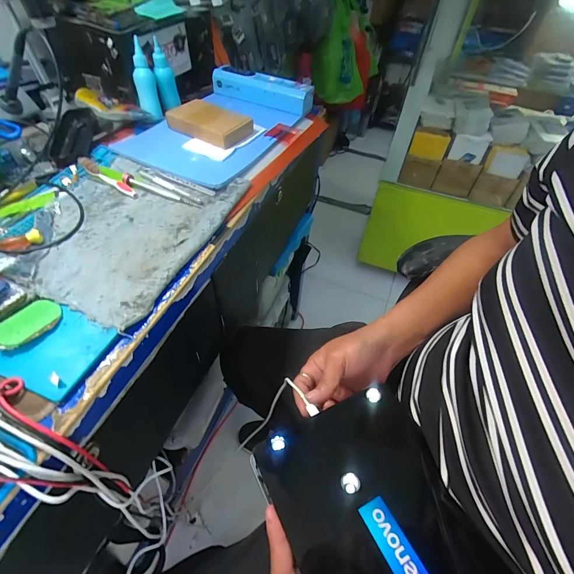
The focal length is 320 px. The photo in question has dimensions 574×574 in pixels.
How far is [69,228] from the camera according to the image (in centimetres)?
41.0

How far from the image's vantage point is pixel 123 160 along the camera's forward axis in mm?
502

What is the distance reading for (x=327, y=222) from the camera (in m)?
1.736

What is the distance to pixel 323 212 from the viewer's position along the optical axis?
68.16 inches

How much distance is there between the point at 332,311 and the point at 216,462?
2.354ft

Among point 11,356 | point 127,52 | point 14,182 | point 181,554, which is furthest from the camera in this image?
point 181,554

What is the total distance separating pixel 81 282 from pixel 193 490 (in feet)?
2.509

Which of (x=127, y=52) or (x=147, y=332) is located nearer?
(x=147, y=332)

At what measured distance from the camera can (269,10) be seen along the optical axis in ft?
3.900

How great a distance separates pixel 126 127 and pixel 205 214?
27.4 centimetres

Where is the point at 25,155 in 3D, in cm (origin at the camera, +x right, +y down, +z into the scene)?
(-38.9, -19.6, 48.0)

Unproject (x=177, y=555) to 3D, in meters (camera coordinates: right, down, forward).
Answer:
(-0.269, 0.660, 0.794)

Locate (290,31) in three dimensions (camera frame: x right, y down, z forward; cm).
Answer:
(1.3, -104.7, 132.0)

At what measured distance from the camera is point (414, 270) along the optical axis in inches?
22.17

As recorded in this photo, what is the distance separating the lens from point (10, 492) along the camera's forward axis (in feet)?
0.792

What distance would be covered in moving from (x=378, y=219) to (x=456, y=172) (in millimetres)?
310

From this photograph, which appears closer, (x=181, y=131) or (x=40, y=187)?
(x=40, y=187)

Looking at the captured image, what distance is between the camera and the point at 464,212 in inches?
53.15

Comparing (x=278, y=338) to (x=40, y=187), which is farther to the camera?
(x=278, y=338)

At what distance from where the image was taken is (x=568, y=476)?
23.7cm

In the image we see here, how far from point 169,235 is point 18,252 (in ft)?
0.553

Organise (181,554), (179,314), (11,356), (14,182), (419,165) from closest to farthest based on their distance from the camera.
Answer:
(11,356), (179,314), (14,182), (181,554), (419,165)

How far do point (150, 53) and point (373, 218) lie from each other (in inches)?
36.30
